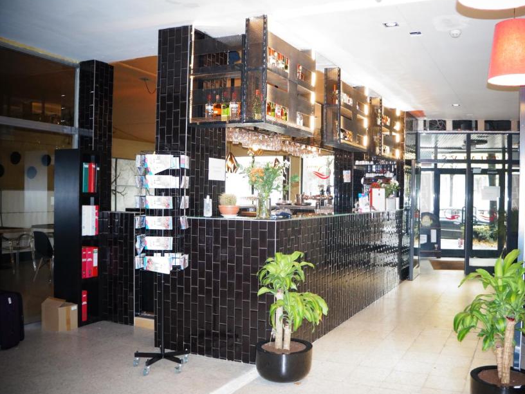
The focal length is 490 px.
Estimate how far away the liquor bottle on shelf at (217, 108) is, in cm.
470.7
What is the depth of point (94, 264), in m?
5.832
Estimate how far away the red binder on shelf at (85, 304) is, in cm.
569.9
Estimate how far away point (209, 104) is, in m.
4.734
